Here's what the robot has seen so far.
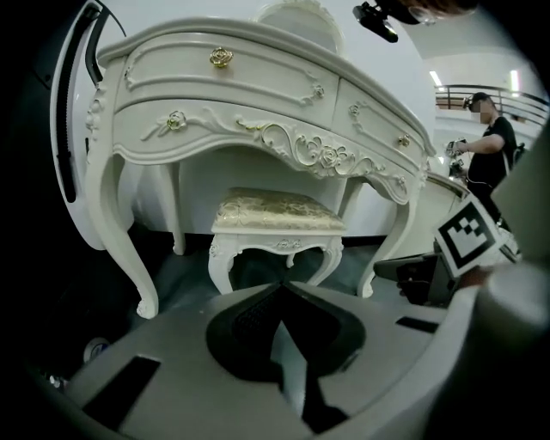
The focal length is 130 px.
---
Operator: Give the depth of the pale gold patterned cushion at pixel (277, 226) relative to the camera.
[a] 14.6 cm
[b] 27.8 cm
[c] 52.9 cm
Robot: [b]
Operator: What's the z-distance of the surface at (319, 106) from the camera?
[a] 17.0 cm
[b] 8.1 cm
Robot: [a]
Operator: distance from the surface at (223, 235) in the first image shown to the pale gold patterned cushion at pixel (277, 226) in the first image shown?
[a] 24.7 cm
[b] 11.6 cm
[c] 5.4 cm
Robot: [b]
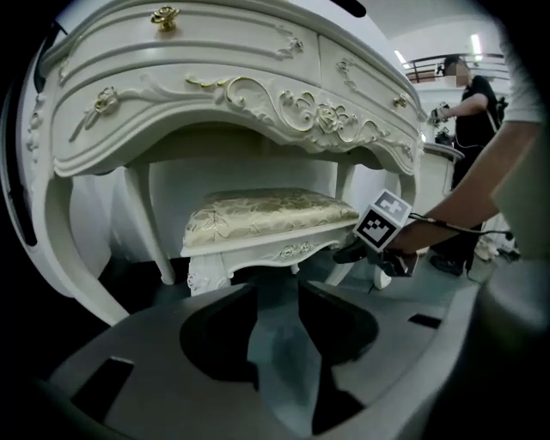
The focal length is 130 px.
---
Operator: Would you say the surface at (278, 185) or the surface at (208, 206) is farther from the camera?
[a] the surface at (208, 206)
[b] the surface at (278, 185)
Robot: [b]
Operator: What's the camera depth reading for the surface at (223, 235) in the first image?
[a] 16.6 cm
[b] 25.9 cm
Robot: [b]
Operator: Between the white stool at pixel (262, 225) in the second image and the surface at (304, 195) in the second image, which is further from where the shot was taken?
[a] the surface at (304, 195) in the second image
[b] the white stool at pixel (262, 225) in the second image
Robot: [a]
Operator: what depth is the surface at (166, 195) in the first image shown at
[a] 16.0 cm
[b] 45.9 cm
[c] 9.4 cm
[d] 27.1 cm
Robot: [b]
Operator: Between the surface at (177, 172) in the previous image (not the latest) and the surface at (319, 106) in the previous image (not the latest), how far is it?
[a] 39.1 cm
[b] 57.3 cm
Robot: [b]
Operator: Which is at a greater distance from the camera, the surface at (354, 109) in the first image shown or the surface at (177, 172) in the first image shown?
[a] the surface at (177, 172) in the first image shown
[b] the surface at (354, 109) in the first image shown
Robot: [a]
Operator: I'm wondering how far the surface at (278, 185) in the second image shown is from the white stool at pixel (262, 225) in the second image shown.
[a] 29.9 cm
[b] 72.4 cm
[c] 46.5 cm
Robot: [c]
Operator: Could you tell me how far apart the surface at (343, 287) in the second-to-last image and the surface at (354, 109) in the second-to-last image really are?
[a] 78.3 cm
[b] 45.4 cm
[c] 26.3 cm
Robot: [a]
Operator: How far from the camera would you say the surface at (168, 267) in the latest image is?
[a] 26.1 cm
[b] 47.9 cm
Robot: [b]
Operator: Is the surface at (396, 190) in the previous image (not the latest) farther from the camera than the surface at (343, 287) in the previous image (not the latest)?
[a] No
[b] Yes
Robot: [a]
